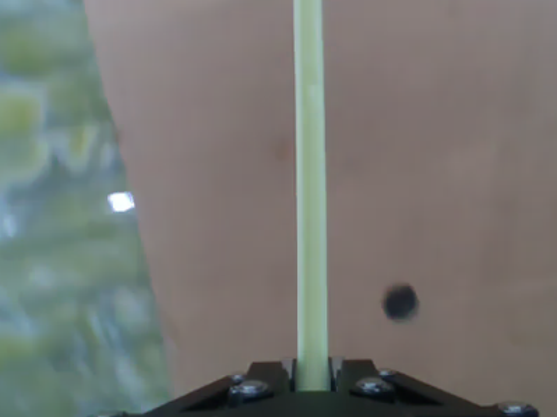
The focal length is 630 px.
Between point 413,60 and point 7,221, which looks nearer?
point 413,60

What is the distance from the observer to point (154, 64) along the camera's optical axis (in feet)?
1.215

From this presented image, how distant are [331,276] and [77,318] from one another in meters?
0.156

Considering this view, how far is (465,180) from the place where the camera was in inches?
13.95

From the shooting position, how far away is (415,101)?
35.4cm

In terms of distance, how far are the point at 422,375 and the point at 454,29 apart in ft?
0.652

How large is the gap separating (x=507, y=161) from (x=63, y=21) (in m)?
0.268

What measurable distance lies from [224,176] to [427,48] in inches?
5.44

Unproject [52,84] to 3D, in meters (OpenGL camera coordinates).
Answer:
(-0.131, 0.073, -0.379)

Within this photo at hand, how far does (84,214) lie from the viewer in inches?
15.21

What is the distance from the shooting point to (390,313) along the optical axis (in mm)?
365

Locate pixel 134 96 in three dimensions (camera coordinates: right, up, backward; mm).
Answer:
(-83, 65, -373)

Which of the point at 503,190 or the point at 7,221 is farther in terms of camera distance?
the point at 7,221

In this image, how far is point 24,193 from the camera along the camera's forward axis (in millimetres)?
390

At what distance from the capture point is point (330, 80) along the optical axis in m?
0.359

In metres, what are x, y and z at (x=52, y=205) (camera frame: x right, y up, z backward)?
(-0.134, 0.002, -0.389)

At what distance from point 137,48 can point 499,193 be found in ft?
0.736

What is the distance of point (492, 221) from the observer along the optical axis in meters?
0.354

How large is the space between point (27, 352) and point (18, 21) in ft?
0.647

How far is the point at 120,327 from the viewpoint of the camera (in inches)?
15.32

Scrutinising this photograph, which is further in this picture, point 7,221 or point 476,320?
point 7,221
